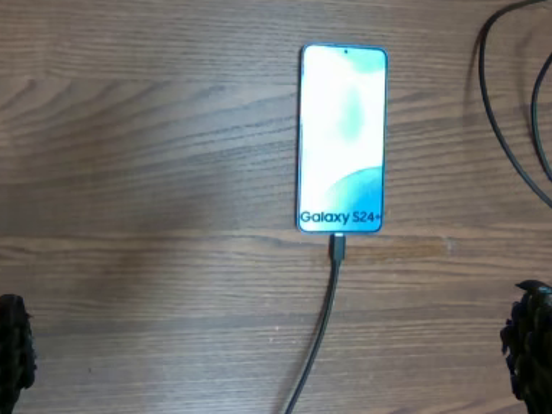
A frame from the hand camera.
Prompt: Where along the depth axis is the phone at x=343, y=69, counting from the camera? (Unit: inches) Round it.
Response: 16

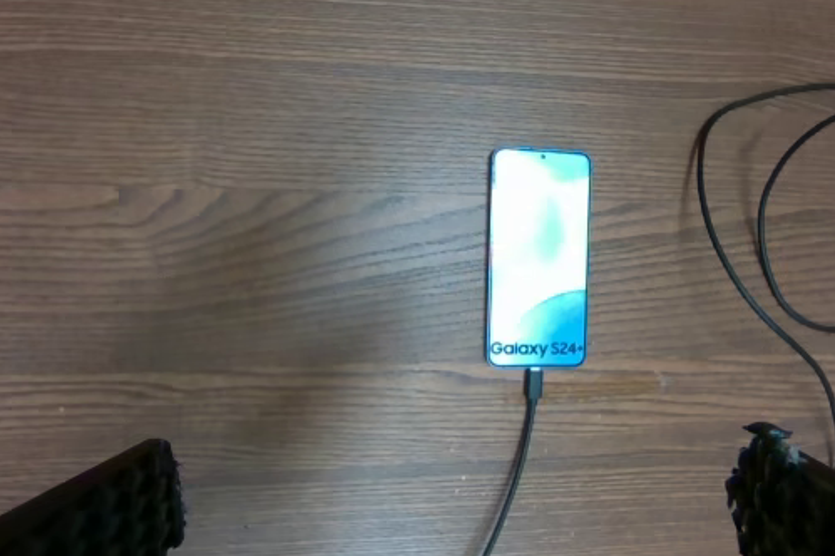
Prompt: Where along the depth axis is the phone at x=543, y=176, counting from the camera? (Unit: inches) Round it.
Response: 16

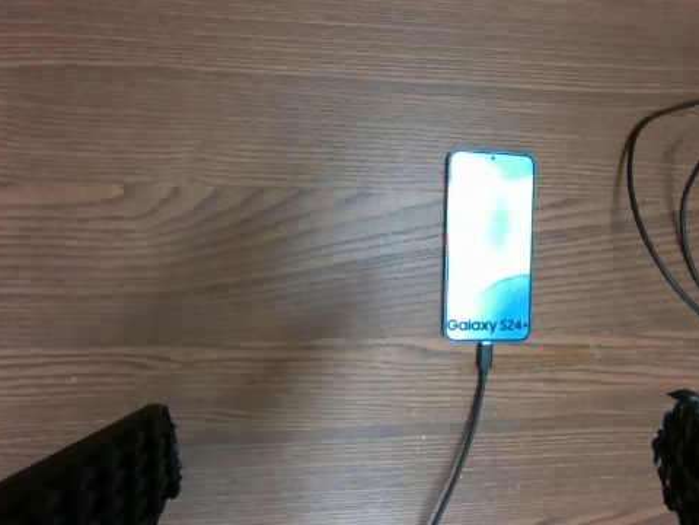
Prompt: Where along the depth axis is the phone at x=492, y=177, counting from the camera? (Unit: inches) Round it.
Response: 16

